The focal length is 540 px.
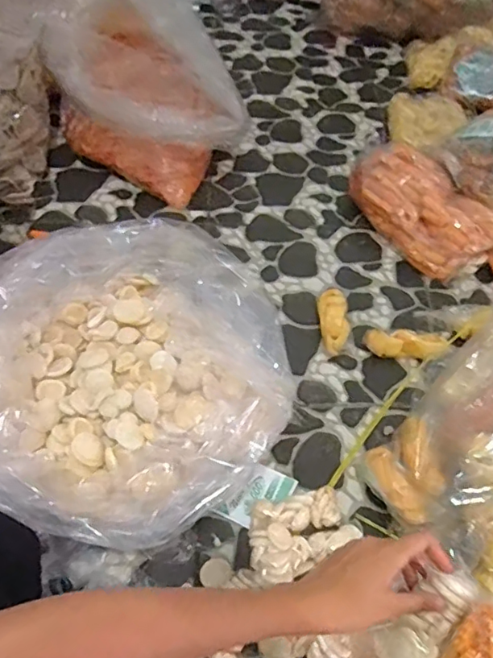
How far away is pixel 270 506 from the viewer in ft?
2.227

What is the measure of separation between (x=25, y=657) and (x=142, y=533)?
0.232m

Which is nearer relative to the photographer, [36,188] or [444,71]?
[36,188]

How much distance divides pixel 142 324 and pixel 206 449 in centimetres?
18.6

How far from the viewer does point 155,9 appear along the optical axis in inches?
43.13

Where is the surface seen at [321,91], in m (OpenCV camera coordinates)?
(0.175, -0.547, 1.279)

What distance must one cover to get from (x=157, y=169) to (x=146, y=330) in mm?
449

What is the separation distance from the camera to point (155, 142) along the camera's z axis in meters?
0.983

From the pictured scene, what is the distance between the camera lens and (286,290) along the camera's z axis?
3.078 ft

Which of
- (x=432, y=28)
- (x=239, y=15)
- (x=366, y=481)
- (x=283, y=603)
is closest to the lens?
(x=283, y=603)

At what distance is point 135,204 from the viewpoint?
1.049 m

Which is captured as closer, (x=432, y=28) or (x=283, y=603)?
(x=283, y=603)

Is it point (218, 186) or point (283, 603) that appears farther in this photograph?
point (218, 186)

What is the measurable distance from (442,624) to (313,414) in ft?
1.323

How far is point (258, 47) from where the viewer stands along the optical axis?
1357 mm

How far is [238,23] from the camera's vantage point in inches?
56.11

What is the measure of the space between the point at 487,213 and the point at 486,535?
22.36 inches

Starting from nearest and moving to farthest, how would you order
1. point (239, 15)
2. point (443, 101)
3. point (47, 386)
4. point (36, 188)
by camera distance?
1. point (47, 386)
2. point (36, 188)
3. point (443, 101)
4. point (239, 15)

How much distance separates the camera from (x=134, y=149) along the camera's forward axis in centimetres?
100.3

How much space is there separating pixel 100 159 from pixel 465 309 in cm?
72.5

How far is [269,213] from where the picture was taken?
1.054 metres

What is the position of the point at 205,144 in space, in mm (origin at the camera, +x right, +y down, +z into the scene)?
(-71, -325, 977)

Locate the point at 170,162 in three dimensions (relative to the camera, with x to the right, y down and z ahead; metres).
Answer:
(-0.140, -0.305, 1.017)
